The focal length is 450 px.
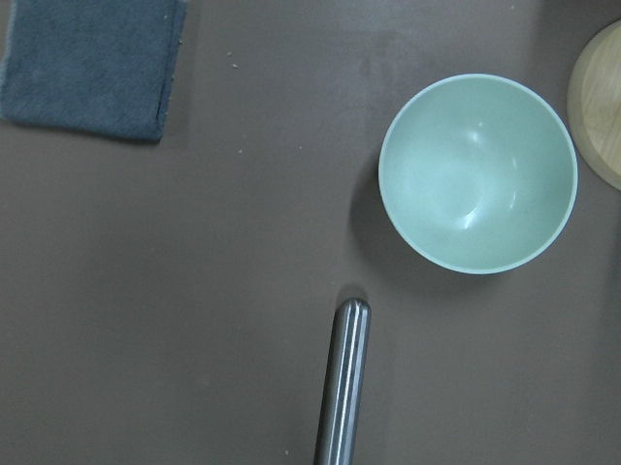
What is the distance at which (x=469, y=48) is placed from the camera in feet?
1.177

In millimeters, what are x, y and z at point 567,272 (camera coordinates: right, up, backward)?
(203, -33, -356)

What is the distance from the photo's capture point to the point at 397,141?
1.050 ft

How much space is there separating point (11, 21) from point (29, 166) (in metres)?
0.110

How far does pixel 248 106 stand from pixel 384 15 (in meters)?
0.130

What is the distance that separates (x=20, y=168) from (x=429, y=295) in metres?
0.329

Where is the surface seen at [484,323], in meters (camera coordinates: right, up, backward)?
(0.136, -0.072, -0.352)

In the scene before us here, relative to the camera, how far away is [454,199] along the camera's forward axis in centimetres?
35.0

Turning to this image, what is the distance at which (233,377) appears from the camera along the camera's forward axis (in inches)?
13.44

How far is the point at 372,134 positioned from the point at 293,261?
0.385 ft

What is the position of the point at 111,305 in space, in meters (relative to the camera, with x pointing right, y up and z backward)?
(-0.152, -0.057, -0.341)

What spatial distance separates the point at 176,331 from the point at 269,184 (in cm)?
13.3

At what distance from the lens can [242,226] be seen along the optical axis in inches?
13.64

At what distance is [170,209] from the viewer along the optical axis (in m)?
0.345

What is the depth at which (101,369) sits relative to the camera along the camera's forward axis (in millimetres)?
339

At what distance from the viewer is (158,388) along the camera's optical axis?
0.340 meters

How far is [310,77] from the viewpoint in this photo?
0.353 meters

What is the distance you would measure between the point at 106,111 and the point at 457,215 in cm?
27.8
